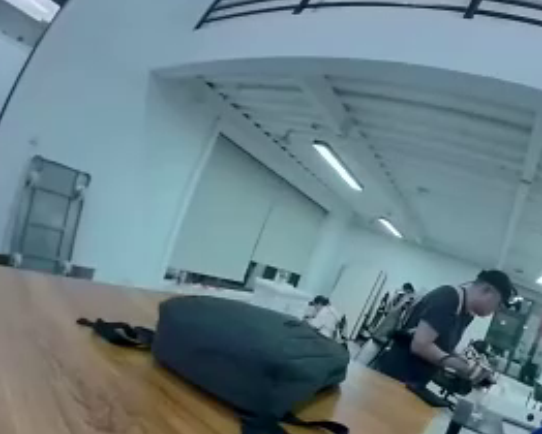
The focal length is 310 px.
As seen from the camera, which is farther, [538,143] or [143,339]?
[538,143]

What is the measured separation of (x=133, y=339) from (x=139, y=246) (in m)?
3.825

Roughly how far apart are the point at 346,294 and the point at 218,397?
15.417 ft

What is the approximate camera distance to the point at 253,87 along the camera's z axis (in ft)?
12.811

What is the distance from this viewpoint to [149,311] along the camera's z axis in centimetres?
92.1

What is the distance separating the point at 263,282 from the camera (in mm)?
4985

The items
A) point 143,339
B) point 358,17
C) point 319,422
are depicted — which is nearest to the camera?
point 319,422

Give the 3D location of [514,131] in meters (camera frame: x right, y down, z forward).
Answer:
(1.822, -0.827, 2.038)

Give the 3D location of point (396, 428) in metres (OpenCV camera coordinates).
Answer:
(0.237, 0.460, 0.542)

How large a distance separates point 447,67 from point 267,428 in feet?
6.728

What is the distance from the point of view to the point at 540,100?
1358 mm

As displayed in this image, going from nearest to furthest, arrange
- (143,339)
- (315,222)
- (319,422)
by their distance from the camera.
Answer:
1. (319,422)
2. (143,339)
3. (315,222)

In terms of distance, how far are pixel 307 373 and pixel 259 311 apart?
155mm

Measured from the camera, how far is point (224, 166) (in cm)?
508.9

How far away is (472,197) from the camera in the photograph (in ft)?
11.432

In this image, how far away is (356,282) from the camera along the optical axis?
4.922 meters

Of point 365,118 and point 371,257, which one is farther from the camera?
point 371,257

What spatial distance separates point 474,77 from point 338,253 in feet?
13.296

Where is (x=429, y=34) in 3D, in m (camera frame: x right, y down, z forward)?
(0.901, -1.281, 1.865)

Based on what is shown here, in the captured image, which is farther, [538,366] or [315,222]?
[315,222]

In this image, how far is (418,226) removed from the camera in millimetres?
4589

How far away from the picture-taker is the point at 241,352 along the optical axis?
48.8 centimetres

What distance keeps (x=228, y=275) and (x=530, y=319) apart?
5.181 meters
